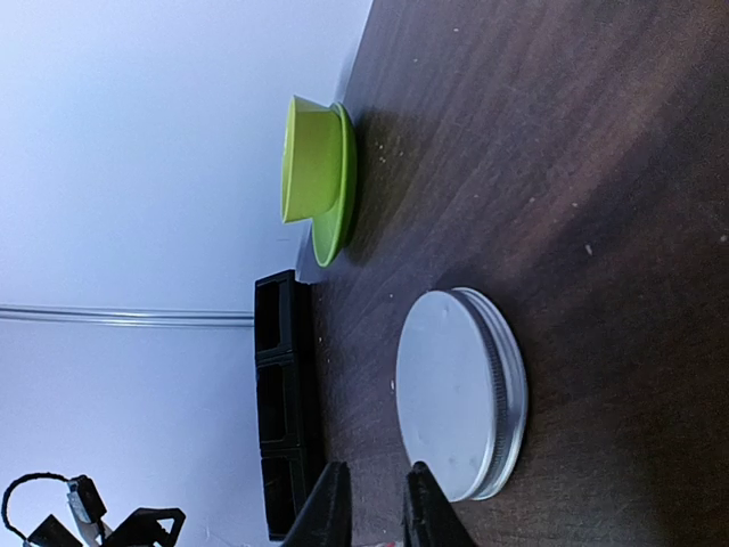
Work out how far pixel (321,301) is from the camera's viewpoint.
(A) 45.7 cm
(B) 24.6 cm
A
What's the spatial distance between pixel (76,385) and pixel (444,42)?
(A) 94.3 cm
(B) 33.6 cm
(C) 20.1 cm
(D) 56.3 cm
A
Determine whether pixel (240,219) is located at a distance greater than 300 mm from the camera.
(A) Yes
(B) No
A
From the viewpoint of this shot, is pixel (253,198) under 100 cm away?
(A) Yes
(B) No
A
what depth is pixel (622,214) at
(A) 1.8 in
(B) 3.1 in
B
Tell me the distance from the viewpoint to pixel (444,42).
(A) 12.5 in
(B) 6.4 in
B
